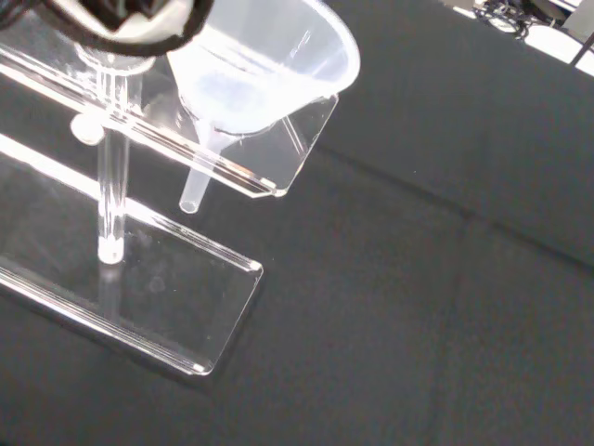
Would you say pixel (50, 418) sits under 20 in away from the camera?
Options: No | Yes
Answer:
Yes
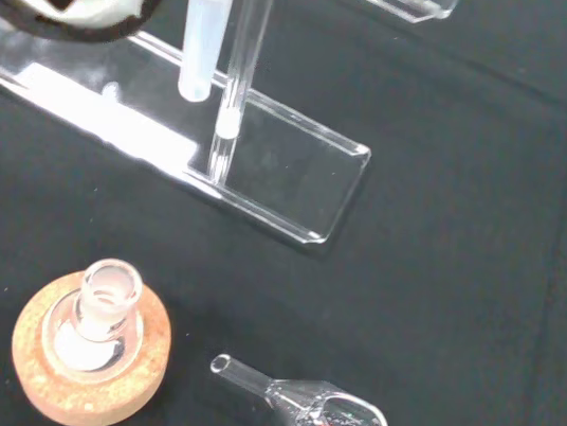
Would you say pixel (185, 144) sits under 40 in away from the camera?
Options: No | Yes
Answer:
Yes
